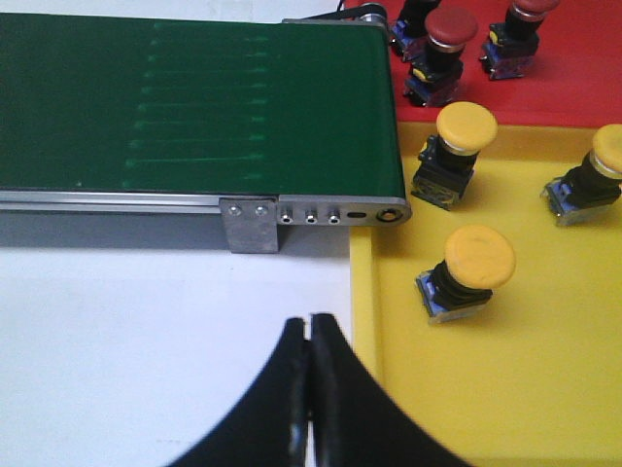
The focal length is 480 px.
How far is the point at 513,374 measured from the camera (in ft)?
0.987

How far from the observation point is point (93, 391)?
288 millimetres

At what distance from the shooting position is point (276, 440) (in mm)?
66

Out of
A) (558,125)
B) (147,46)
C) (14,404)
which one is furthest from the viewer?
(558,125)

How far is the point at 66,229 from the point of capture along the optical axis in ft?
1.123

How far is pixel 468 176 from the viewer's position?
0.332 meters

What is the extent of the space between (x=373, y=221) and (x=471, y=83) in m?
0.206

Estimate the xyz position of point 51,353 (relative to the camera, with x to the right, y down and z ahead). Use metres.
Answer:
(-0.158, 0.081, 0.298)

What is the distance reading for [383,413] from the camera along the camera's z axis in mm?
73

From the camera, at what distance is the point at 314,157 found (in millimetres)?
296

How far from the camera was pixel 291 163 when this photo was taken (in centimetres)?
29.3

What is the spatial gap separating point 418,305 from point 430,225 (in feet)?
0.213

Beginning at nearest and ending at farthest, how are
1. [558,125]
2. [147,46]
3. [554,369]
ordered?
[554,369]
[147,46]
[558,125]

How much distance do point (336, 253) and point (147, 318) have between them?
13.4 cm

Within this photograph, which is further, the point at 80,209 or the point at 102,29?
the point at 102,29

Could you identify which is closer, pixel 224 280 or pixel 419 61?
pixel 224 280

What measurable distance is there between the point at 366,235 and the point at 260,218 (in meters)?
0.072

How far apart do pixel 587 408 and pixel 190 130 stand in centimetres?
29.7

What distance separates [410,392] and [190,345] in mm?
139

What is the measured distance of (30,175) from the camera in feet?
0.919

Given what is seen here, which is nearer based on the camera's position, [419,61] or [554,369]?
[554,369]

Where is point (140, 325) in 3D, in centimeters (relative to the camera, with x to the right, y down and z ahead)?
(-10.8, 6.6, 30.9)

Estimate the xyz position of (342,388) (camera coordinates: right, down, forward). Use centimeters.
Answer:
(0.6, 2.8, 8.1)
